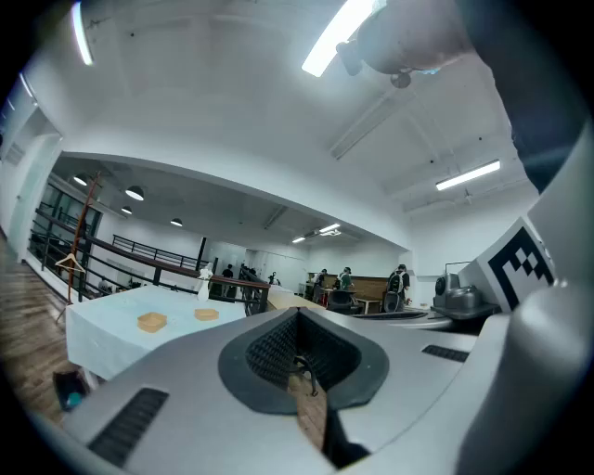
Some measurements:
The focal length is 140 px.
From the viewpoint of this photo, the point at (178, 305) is 0.82 metres away.
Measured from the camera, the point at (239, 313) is 1.10 metres away.
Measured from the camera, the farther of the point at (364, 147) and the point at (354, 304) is the point at (364, 147).
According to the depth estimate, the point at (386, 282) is 3.60 metres from the camera.
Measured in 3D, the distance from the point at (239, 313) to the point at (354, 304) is 1.03 metres.
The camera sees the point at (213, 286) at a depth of 5.80 metres.
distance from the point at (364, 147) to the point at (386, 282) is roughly 3.57 metres
